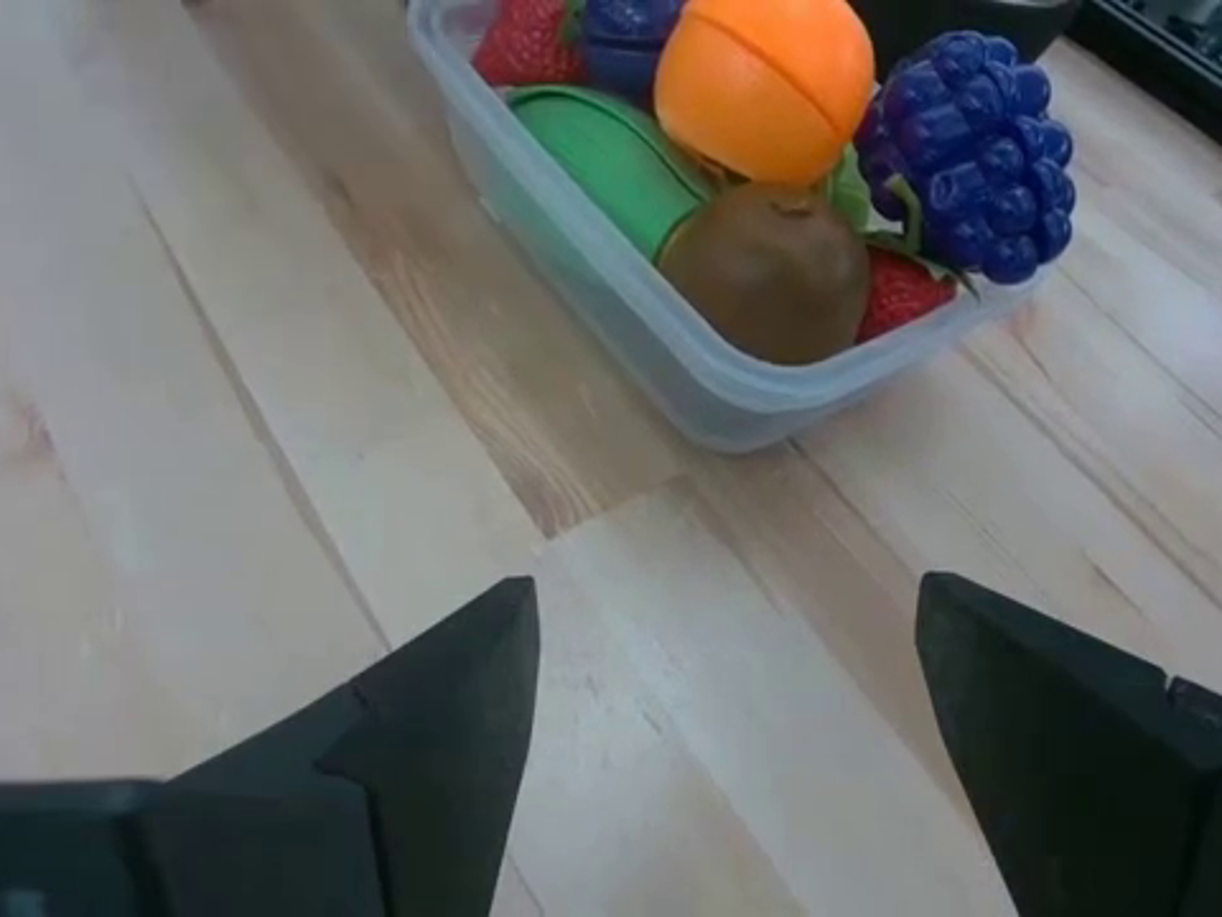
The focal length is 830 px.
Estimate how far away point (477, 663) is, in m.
0.078
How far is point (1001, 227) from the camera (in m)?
0.201
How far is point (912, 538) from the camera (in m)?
0.229
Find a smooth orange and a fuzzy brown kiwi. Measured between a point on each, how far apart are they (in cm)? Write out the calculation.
Smooth orange: pixel (765, 82), depth: about 18.7 cm
Fuzzy brown kiwi: pixel (762, 271), depth: about 18.5 cm
Gap in the image plane: about 4.4 cm
Depth gap = 18.7 - 18.5 = 0.2 cm
Total distance = sqrt(gap in the image plane^2 + depth gap^2) = sqrt(4.4^2 + 0.2^2) = 4.4 cm
